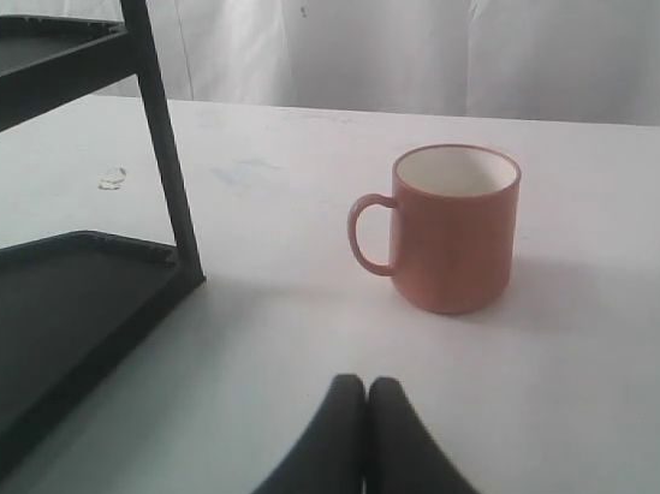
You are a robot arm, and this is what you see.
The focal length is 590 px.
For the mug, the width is 108 millimetres.
